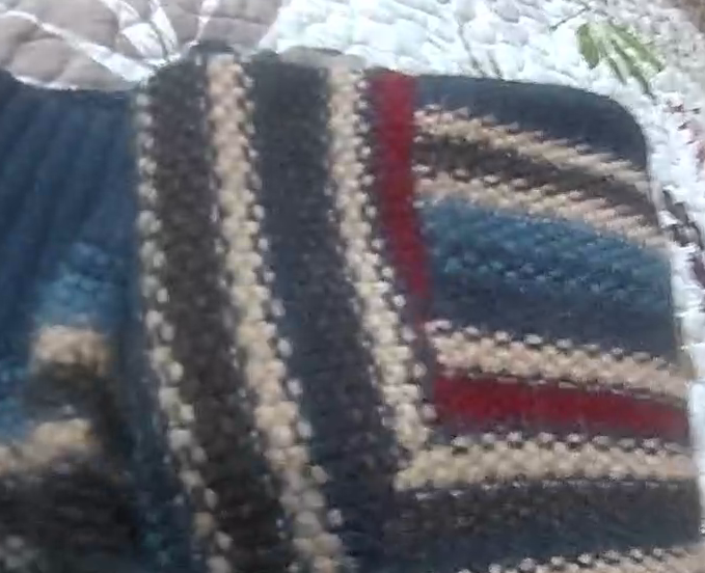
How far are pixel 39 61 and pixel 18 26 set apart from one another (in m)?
0.02

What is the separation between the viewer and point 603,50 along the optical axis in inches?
16.37

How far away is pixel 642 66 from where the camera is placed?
443 millimetres

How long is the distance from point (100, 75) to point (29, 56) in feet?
0.08

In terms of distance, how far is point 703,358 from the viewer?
32.5 centimetres

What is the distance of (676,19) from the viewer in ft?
1.78

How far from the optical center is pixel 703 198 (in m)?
0.41

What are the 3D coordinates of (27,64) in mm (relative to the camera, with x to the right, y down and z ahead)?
(-102, -80, 184)

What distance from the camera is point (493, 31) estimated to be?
34.4cm

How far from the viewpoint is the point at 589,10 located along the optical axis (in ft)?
1.43

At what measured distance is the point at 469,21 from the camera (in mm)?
337

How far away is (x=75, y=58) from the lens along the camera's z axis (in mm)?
193

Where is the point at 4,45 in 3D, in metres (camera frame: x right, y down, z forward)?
(-0.111, -0.090, 0.182)

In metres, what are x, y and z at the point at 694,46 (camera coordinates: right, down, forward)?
(0.330, -0.262, 0.541)
